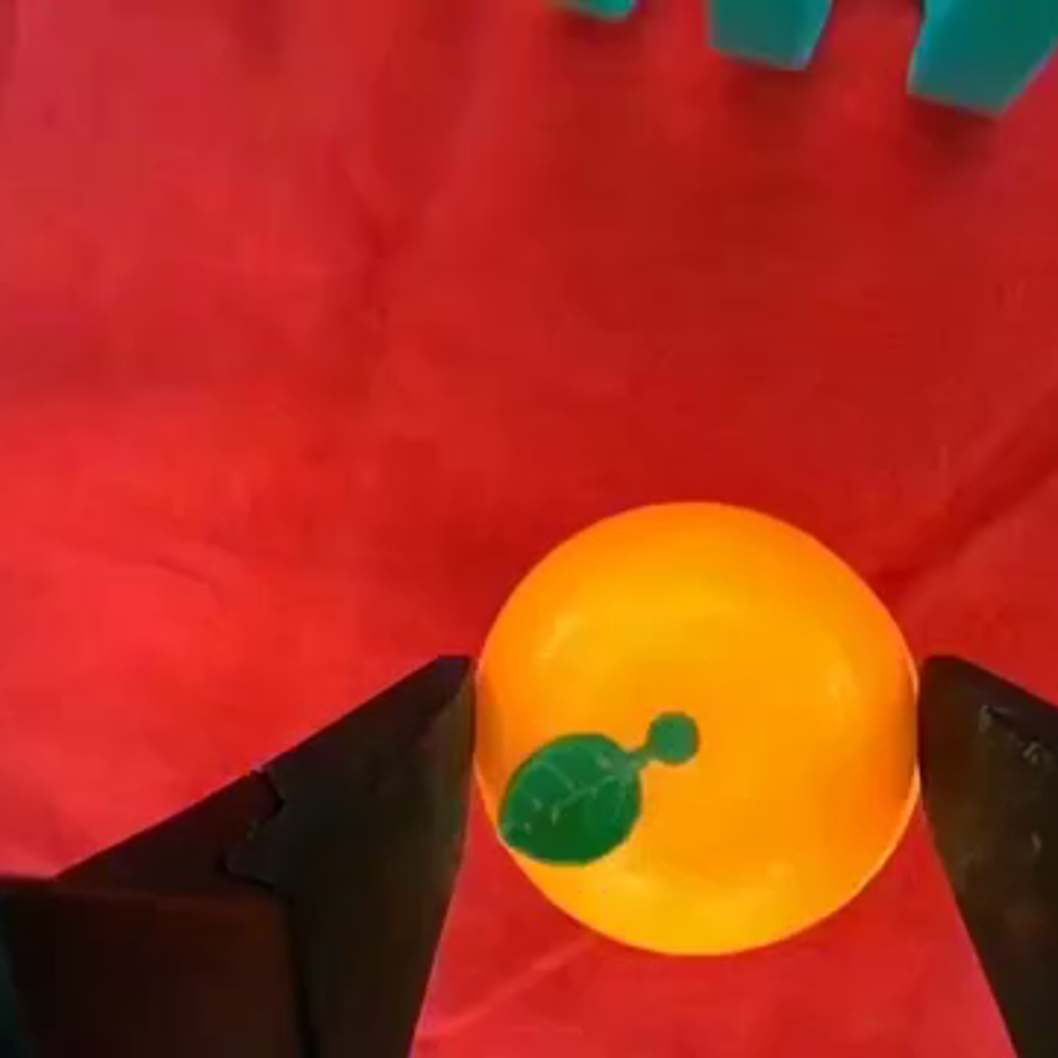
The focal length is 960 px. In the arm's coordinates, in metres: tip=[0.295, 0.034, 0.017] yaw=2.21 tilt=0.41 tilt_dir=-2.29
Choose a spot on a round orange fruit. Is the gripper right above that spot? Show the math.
Round orange fruit: pixel (692, 674)
Going straight down, the gripper lands at: (675, 706)
Gap right in the picture ≈ 0.002 m
Gap up in the picture ≈ 0.005 m
Picture right, in the arm's axes = (cos(yaw), sin(yaw)) = (cos(2.21), sin(2.21)) = (-0.597, 0.803)
Picture up, in the arm's axes = (-sin(yaw), cos(yaw)) = (-0.803, -0.597)
Move = gap right × picture right + gap up × picture up = 0.002 × (-0.597, 0.803) + 0.005 × (-0.803, -0.597) = (-0.005, -0.001) m
New position = tip + move = (0.295, 0.034) + (-0.005, -0.001) = (0.290, 0.033) m
Length of the move = √((-0.005)² + (-0.001)²) = 0.005 m
Lined up (within 0.02 m)? 0.005 < 0.02, so yes
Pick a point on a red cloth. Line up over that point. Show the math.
Red cloth: pixel (242, 298)
Going straight down, the gripper lands at: (675, 706)
Gap right in the picture ≈ -0.063 m
Gap up in the picture ≈ 0.057 m
Picture right, in the arm's axes = (cos(yaw), sin(yaw)) = (cos(2.21), sin(2.21)) = (-0.597, 0.803)
Picture up, in the arm's axes = (-sin(yaw), cos(yaw)) = (-0.803, -0.597)
Move = gap right × picture right + gap up × picture up = -0.063 × (-0.597, 0.803) + 0.057 × (-0.803, -0.597) = (-0.008, -0.085) m
New position = tip + move = (0.295, 0.034) + (-0.008, -0.085) = (0.287, -0.051) m
Length of the move = √((-0.008)² + (-0.085)²) = 0.085 m
Lined up already (within 0.02 m)? 0.085 ≥ 0.02, so no
